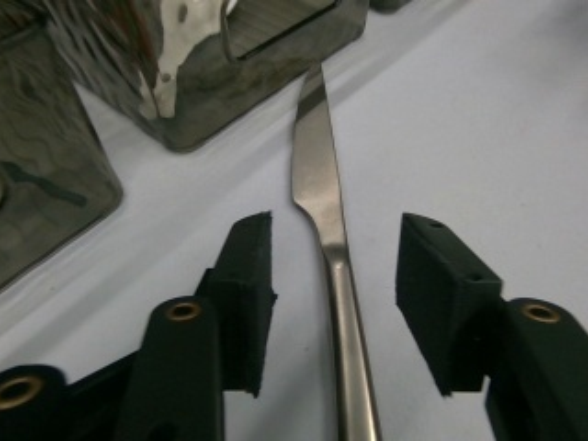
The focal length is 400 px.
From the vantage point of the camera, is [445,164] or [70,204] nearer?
[70,204]

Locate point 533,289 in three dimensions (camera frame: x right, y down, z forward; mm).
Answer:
(93, 27, 151)

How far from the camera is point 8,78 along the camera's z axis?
0.108 m

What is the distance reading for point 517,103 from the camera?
0.216m

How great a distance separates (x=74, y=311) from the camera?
0.142 metres

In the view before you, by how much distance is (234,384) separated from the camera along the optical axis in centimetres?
7.7

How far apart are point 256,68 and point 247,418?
0.148 metres

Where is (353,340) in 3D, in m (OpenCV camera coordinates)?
(0.020, 0.040, 0.133)

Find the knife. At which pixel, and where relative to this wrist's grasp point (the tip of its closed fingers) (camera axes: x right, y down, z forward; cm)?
[337, 267], offset (0.4, 1.0, 3.5)

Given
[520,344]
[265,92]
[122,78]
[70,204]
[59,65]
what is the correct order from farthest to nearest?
1. [265,92]
2. [122,78]
3. [70,204]
4. [59,65]
5. [520,344]

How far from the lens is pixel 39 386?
5.6 centimetres

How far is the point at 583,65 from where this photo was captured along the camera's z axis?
240mm

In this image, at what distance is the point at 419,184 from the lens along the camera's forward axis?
0.180 metres

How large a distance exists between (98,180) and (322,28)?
0.137 metres

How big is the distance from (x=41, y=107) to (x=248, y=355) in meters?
0.100

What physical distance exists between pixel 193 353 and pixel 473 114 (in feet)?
0.660

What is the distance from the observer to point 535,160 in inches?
7.53
